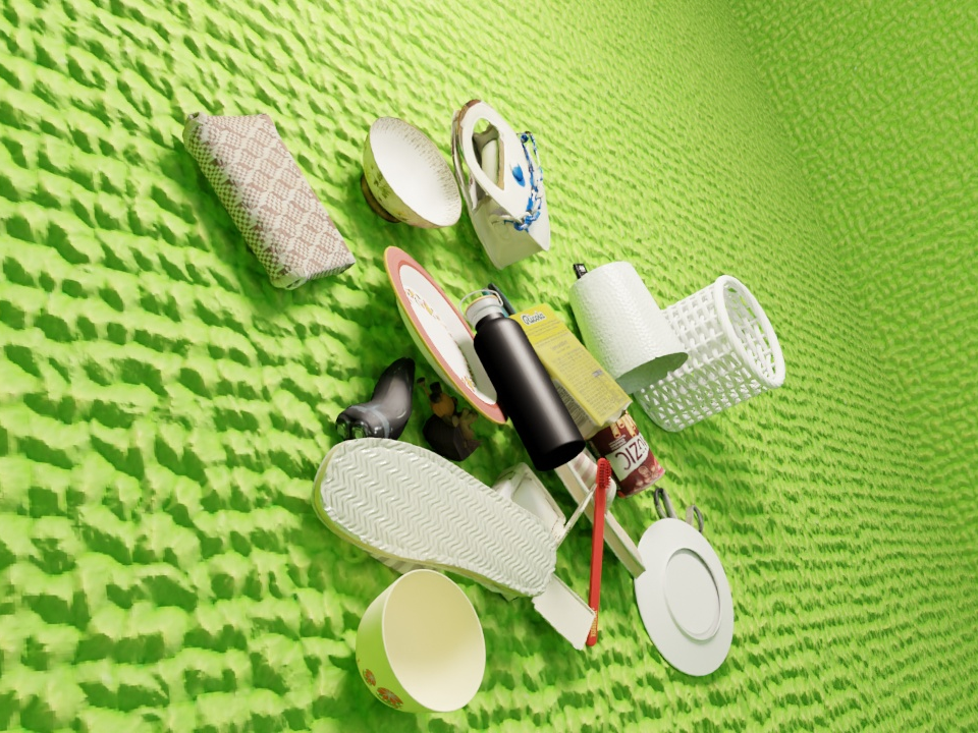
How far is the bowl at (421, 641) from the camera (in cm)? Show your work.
Edge pixels: (420, 568), (420, 713)
Physical size ≈ 12.2 cm
Size in the image = 713 - 568 = 145 px
Focal length ≈ 930 px
Depth = focal length * physical size / size in the image = 930 * 12.2 / 145 = 78.2 cm
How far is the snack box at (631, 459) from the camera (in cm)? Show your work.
Edge pixels: (608, 426), (647, 489)
Physical size ≈ 9.8 cm
Size in the image = sqrt((647 - 608)^2 + (489 - 426)^2) = 74 px
Depth = focal length * physical size / size in the image = 930 * 9.8 / 74 = 123.2 cm
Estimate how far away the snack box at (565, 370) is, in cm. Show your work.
Edge pixels: (539, 305), (610, 424)
Physical size ≈ 17.2 cm
Size in the image = sqrt((610 - 539)^2 + (424 - 305)^2) = 139 px
Depth = focal length * physical size / size in the image = 930 * 17.2 / 139 = 115.1 cm
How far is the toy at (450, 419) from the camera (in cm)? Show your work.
Edge pixels: (440, 383), (440, 455)
Physical size ≈ 7.5 cm
Size in the image = 455 - 383 = 72 px
Depth = focal length * physical size / size in the image = 930 * 7.5 / 72 = 96.9 cm
